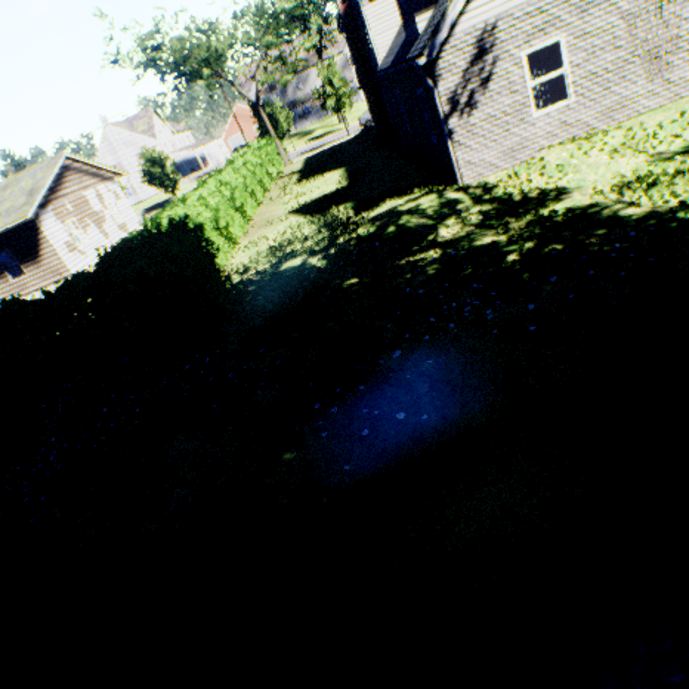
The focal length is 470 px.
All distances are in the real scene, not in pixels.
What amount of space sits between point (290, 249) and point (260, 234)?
4.64 meters

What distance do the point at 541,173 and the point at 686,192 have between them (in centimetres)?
331

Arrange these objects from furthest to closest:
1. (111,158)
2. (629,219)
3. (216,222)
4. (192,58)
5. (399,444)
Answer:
(111,158) > (192,58) > (216,222) > (629,219) > (399,444)

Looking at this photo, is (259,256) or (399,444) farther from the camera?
(259,256)

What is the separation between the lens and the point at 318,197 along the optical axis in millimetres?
20525

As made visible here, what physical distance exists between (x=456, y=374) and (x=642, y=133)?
8.53m

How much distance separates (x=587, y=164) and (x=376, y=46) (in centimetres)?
1329

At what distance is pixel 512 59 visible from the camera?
1152 cm

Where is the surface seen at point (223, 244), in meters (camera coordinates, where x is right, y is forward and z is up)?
(-4.25, 16.42, 3.54)

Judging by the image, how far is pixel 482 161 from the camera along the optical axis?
497 inches

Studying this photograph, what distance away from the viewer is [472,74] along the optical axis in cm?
1164

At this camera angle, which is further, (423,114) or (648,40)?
(423,114)

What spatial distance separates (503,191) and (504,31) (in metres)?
3.99

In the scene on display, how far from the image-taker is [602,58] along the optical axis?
38.0 feet

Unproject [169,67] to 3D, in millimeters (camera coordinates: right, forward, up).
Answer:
(-13439, 35221, 21271)

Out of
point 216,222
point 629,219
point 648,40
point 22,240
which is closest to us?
point 629,219

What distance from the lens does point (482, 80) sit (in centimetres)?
1171

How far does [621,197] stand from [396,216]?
16.3 feet

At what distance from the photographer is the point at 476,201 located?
1116 centimetres

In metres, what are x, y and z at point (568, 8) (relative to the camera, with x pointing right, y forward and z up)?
(5.26, 11.07, 7.94)

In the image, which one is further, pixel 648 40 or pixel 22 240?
pixel 22 240

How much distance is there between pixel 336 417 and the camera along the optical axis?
6.37m

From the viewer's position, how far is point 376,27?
19.4m
